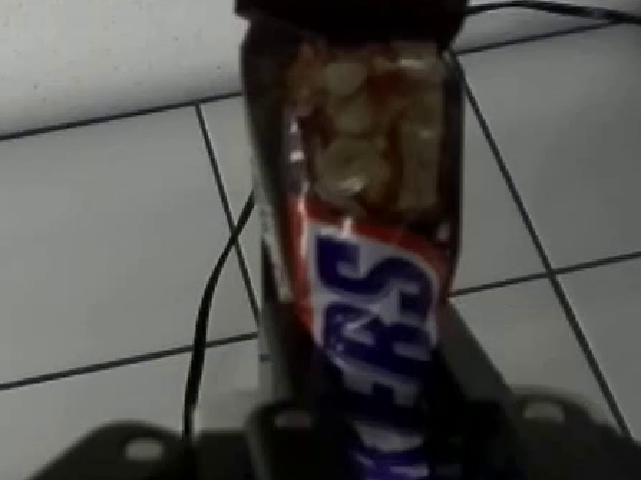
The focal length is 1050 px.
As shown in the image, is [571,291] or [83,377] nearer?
[83,377]

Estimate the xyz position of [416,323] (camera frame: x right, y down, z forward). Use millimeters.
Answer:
(13, 12, 149)

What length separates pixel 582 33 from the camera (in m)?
0.864

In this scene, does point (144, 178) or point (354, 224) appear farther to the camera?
point (144, 178)

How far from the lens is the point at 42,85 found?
2.391ft

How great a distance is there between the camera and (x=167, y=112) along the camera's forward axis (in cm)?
79.0

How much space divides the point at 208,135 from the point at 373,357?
0.649 metres

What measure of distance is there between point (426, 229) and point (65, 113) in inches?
25.87

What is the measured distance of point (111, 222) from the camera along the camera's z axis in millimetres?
734

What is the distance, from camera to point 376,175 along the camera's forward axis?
0.143 meters

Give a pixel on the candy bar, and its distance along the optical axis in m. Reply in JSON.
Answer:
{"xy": [366, 141], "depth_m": 0.143}

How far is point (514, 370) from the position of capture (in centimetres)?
70.1

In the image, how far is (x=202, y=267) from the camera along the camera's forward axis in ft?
2.369

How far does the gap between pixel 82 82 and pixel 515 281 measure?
0.333 metres

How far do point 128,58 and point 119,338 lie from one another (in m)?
0.201

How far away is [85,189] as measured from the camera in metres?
0.747

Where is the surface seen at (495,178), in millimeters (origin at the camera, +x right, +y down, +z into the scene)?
(123, -44, 781)

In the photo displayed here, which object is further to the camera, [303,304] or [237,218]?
[237,218]
